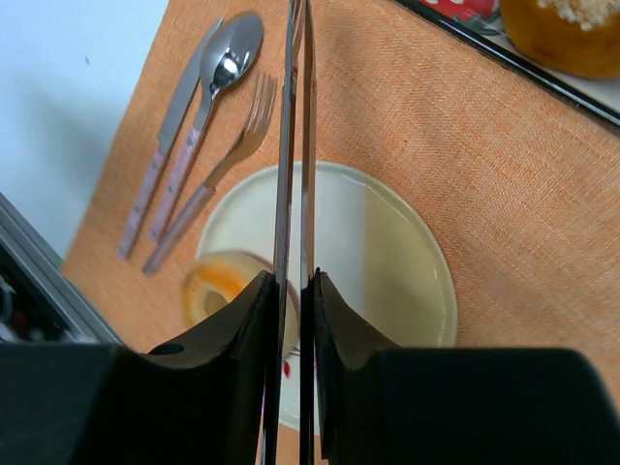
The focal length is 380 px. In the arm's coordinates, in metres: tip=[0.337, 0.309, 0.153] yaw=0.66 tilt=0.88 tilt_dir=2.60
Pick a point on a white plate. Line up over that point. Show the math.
White plate: at (378, 251)
Where the gripper would land: (372, 248)
Gap right in the image ≈ 0.004 m
Gap up in the image ≈ -0.002 m
Image right, in the arm's axes = (cos(yaw), sin(yaw)) = (cos(0.66), sin(0.66)) = (0.790, 0.613)
Image up, in the arm's axes = (-sin(yaw), cos(yaw)) = (-0.613, 0.790)
Move = gap right * image right + gap up * image up = 0.004 * (0.790, 0.613) + (-0.002) * (-0.613, 0.790) = (0.004, 0.001) m
New position = tip + move = (0.337, 0.309) + (0.004, 0.001) = (0.341, 0.310) m
Distance to move = sqrt(0.004^2 + 0.001^2) = 0.004 m
Lined up to begin with (within 0.02 m)? 0.004 < 0.02, so yes
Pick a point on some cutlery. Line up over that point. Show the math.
Cutlery: at (233, 47)
Where the gripper would land: (372, 248)
Gap right in the image ≈ -0.108 m
Gap up in the image ≈ 0.147 m
Image right, in the arm's axes = (cos(yaw), sin(yaw)) = (cos(0.66), sin(0.66)) = (0.790, 0.613)
Image up, in the arm's axes = (-sin(yaw), cos(yaw)) = (-0.613, 0.790)
Move = gap right * image right + gap up * image up = -0.108 * (0.790, 0.613) + 0.147 * (-0.613, 0.790) = (-0.175, 0.050) m
New position = tip + move = (0.337, 0.309) + (-0.175, 0.050) = (0.162, 0.359) m
Distance to move = sqrt((-0.175)^2 + 0.050^2) = 0.182 m
Lined up to begin with (within 0.02 m)? 0.182 >= 0.02, so no
